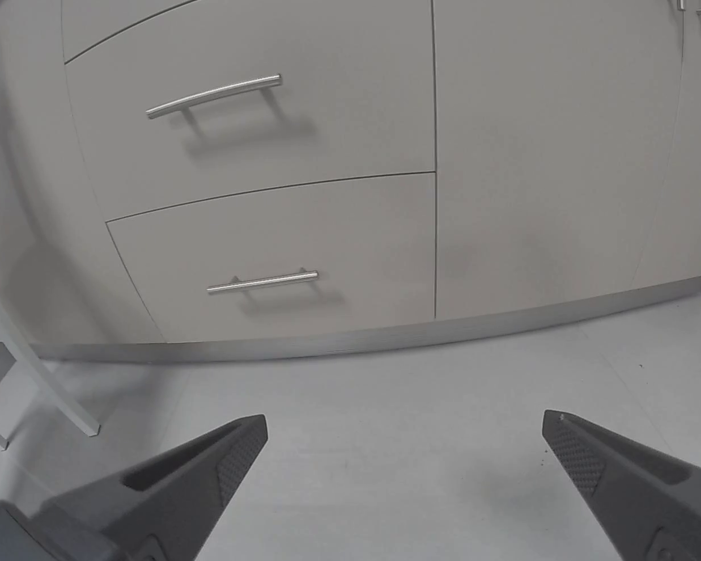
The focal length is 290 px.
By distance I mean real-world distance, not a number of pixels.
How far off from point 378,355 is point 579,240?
0.394 m

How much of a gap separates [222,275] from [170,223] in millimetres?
98

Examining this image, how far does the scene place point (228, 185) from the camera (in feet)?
1.076

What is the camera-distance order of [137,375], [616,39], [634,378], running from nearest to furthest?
1. [616,39]
2. [634,378]
3. [137,375]

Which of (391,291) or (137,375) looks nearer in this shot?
(391,291)

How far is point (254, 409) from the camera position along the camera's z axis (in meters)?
0.480

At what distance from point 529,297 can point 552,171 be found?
0.647 ft

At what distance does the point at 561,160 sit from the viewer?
0.929ft

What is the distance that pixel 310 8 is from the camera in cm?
22.2

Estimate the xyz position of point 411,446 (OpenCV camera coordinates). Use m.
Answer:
(0.080, 0.237, 0.379)

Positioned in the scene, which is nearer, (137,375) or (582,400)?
(582,400)

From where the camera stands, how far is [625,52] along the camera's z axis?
0.193 metres

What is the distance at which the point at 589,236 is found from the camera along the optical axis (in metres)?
0.336

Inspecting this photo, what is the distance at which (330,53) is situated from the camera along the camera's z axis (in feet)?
0.808

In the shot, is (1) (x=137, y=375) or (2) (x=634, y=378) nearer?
(2) (x=634, y=378)

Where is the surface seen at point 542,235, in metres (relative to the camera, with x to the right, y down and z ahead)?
(0.258, -0.061, 0.341)

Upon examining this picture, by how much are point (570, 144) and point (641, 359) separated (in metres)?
0.443

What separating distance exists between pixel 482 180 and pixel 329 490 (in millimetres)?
440

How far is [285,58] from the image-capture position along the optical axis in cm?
25.1

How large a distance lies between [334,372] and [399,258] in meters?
0.264

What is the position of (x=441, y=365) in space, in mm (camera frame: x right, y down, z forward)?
(159, 153, 494)

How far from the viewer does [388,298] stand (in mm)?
407

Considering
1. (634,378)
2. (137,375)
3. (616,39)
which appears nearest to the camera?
(616,39)
